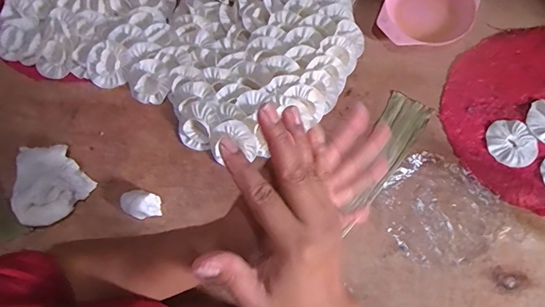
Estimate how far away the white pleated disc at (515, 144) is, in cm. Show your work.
Edge pixels: (486, 143), (537, 143)
True span ≈ 8.0 cm
Apparent span = 537 - 486 = 51 px
Focal length ≈ 410 px
Distance = focal length * true span / apparent span = 410 * 8.0 / 51 = 64.3 cm
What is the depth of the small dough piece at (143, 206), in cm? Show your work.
Edge pixels: (119, 203), (161, 203)
True span ≈ 6.0 cm
Apparent span = 161 - 119 = 42 px
Distance = focal length * true span / apparent span = 410 * 6.0 / 42 = 58.6 cm
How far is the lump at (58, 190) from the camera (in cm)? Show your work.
Edge pixels: (13, 186), (96, 186)
True span ≈ 11.9 cm
Apparent span = 96 - 13 = 83 px
Distance = focal length * true span / apparent span = 410 * 11.9 / 83 = 58.8 cm
